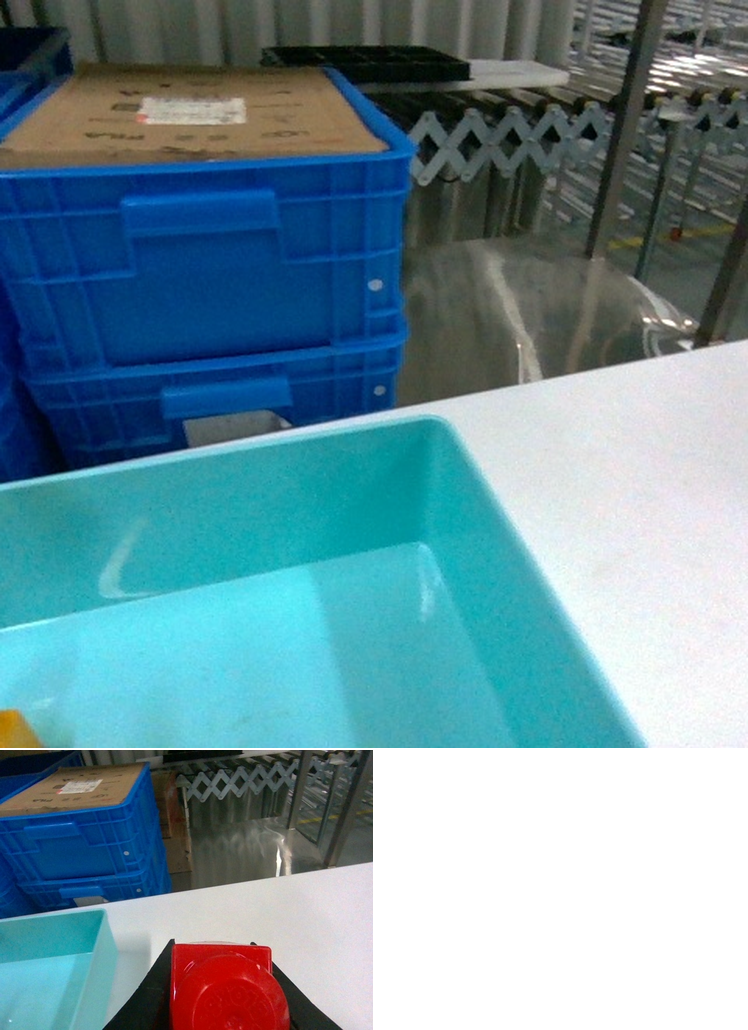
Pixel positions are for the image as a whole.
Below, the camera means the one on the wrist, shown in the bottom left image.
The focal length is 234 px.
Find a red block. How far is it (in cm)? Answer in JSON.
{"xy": [224, 989], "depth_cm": 6.1}
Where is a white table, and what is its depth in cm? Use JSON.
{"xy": [291, 919], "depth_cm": 46.4}
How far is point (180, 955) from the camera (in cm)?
7.4
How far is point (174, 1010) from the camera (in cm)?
6.4
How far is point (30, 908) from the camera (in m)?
0.612
